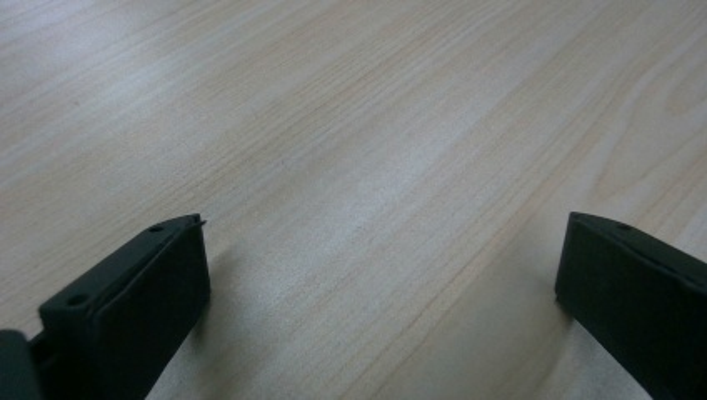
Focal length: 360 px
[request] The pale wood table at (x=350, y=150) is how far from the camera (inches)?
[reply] about 4.8in
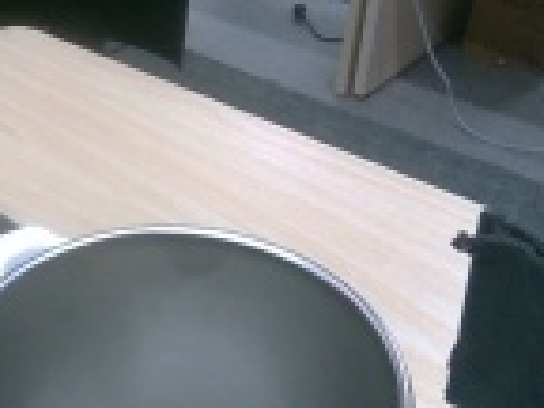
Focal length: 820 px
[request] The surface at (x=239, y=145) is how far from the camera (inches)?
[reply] about 19.8in
